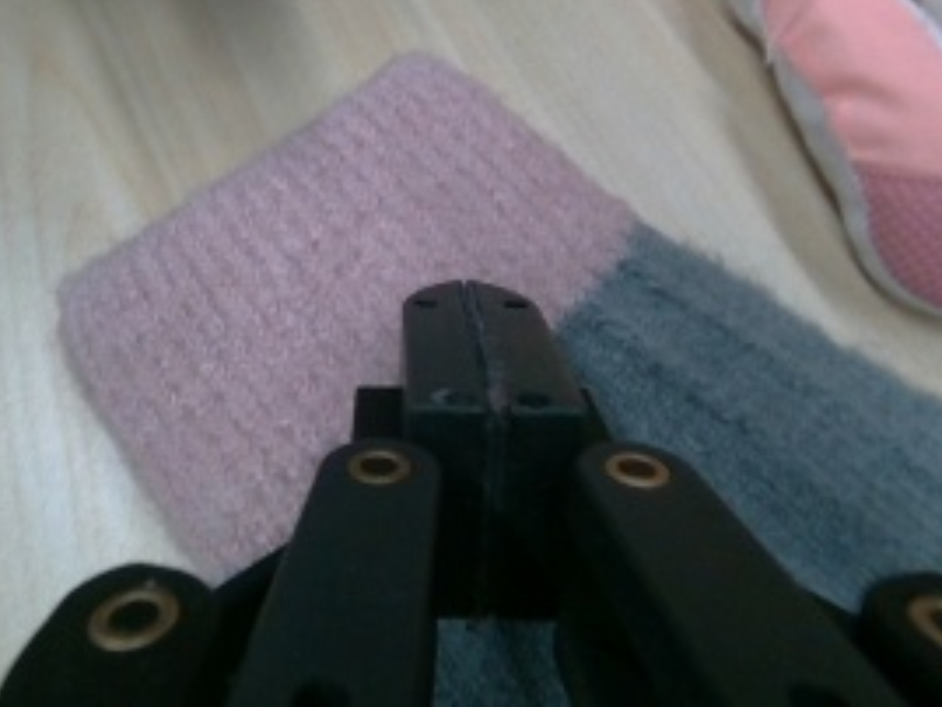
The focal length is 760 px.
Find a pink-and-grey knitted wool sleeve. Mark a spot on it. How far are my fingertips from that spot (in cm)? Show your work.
Where the fingertips would meet: at (447, 331), depth ≈ 11.2 cm
Pink-and-grey knitted wool sleeve: at (348, 288), depth ≈ 13.1 cm
Forward = object depth − fingertip depth = 13.1 − 11.2 = 1.9 cm
Right of the fingertips ≈ -1.6 cm
Down from the fingertips ≈ -0.6 cm
Total distance = √(forward² + right² + down²) = √(1.9² + (-1.6)² + (-0.6)²) = 2.6 cm
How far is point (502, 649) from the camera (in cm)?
8.5
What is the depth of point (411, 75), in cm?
15.0
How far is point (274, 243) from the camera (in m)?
0.14
